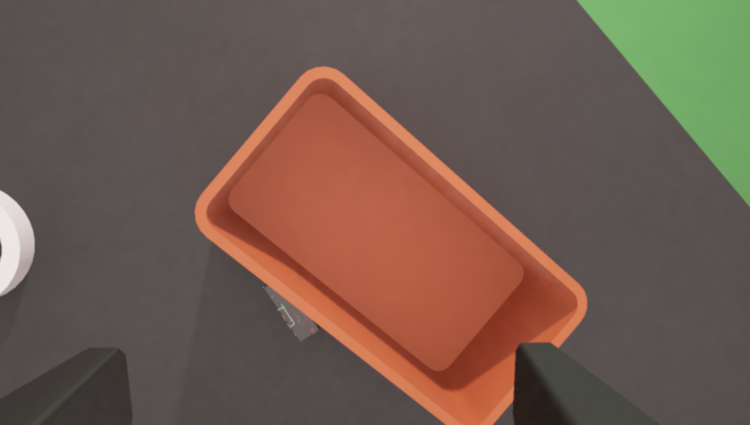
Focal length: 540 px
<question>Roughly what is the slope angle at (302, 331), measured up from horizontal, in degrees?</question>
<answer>0 degrees.</answer>
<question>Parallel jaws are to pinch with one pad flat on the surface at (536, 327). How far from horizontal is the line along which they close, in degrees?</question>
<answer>0 degrees.</answer>
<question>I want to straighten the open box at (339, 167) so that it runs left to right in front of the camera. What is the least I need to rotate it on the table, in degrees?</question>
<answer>41 degrees.</answer>
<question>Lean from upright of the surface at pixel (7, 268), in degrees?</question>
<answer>90 degrees.</answer>
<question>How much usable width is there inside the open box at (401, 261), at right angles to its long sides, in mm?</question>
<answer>129 millimetres.</answer>
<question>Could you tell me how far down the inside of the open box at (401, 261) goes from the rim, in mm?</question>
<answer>104 millimetres.</answer>
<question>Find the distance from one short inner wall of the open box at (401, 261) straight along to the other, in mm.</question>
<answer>257 millimetres.</answer>
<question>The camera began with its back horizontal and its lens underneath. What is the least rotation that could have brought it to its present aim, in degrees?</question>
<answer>10 degrees.</answer>
